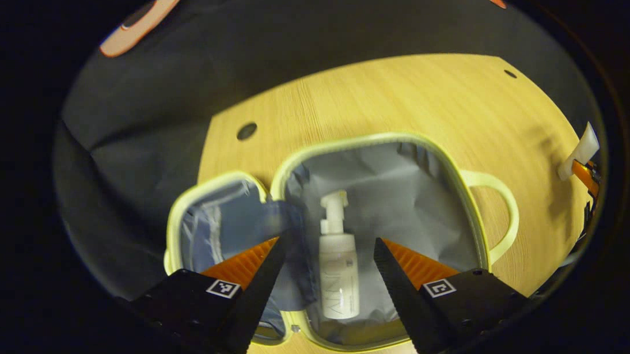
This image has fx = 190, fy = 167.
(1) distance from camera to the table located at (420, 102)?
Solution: 32.7 centimeters
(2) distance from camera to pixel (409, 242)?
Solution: 21.5 centimeters
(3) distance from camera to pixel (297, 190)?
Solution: 28.4 centimeters
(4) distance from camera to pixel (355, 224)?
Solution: 25.0 centimeters
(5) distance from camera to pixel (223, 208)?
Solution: 30.2 centimeters
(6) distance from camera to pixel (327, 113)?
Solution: 38.5 centimeters
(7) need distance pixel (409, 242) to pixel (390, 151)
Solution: 15.1 centimeters
